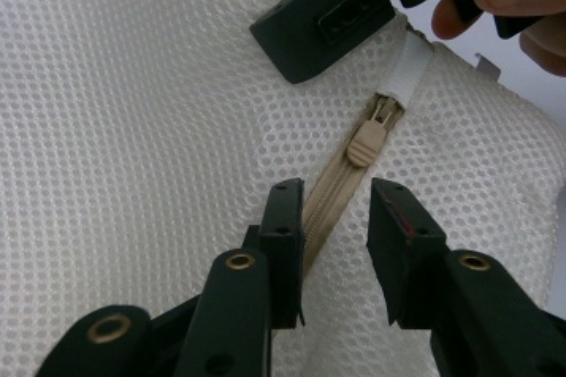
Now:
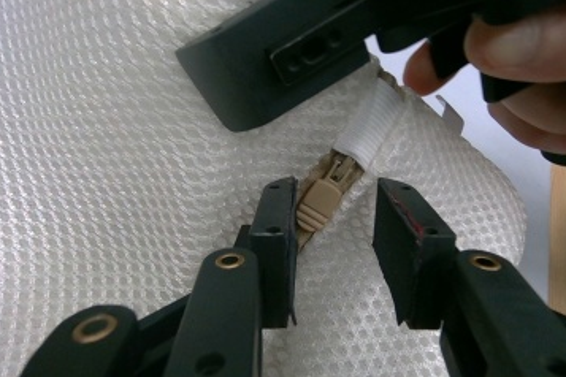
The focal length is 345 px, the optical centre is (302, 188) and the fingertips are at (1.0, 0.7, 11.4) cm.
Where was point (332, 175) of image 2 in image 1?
[376, 116]
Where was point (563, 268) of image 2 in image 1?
out of view
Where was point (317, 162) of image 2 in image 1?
[364, 105]
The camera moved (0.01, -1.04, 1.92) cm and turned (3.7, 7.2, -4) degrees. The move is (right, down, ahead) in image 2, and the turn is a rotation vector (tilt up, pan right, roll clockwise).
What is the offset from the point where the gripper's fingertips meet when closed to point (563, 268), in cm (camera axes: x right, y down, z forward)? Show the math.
In image 1: out of view, so can't triangulate
Estimated depth ≈ 20.3 cm
Right of the camera ≈ 15.5 cm
Down from the camera ≈ 4.8 cm
From the fingertips = (right, down, depth) - fingertips = (15.5, 4.8, 20.3) - (1.0, 0.7, 11.4) = (14.5, 4.1, 8.9) cm
Between the fingers? no
